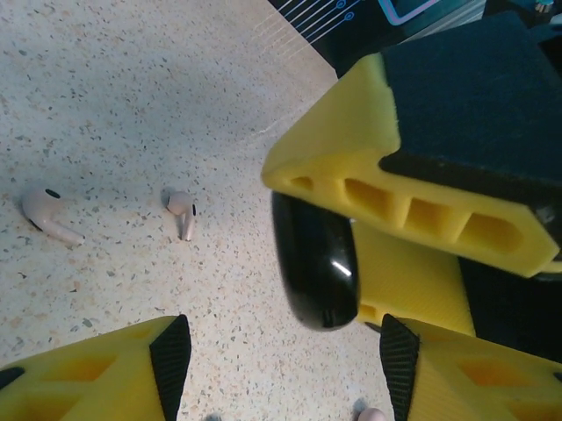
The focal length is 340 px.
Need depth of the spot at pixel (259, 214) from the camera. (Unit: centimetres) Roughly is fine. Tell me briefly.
The distance from the camera to the spot at pixel (259, 214) is 31 cm.

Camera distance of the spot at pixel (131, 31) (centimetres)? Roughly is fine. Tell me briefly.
The spot at pixel (131, 31) sits 25 cm from the camera.

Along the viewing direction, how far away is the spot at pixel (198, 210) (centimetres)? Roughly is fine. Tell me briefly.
The z-distance from the camera to the spot at pixel (198, 210) is 24 cm.

